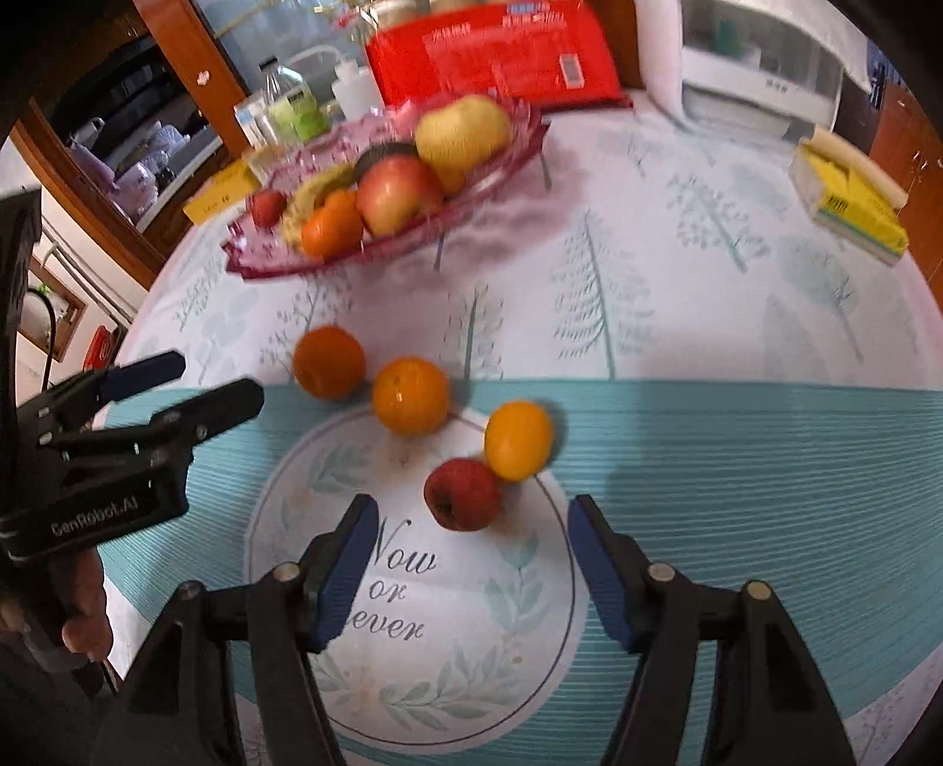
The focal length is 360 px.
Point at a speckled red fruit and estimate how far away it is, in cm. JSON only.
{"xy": [463, 490], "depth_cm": 14.6}
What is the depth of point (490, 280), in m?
0.227
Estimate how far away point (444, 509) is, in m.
0.149
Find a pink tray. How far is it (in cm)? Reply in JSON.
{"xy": [257, 254], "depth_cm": 22.9}
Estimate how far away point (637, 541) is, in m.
0.147
